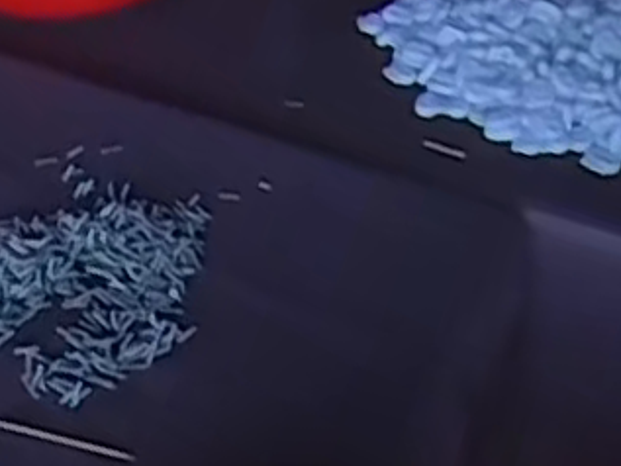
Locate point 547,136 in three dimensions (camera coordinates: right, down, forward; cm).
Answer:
(13.9, -5.7, 69.0)

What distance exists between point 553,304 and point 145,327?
22.0 cm

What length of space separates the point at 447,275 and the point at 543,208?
0.218 ft

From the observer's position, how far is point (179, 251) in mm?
574

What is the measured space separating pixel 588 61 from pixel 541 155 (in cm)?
8.0

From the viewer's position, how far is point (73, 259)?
0.56 meters

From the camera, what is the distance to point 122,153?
64.3 cm

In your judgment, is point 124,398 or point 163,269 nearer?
point 124,398

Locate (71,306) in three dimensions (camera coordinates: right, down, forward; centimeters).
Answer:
(-10.9, 3.3, 53.7)

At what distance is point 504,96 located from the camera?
71.2 cm

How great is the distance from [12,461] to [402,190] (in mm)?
263

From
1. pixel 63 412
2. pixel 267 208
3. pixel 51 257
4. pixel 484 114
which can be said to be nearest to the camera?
pixel 63 412

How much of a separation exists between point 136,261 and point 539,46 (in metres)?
0.32

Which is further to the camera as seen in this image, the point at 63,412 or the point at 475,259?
the point at 475,259

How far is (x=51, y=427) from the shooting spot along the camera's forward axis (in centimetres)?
48.2

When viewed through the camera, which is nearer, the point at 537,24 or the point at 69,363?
the point at 69,363

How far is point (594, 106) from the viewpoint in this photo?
0.70 meters

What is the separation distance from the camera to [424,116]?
72.1cm

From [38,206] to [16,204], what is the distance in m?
0.01

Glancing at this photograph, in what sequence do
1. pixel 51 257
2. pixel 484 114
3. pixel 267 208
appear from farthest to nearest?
pixel 484 114 → pixel 267 208 → pixel 51 257

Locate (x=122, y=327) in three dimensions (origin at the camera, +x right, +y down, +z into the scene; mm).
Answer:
(-85, 43, 532)

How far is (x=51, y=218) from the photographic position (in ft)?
1.91

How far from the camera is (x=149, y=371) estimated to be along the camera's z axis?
0.51 m
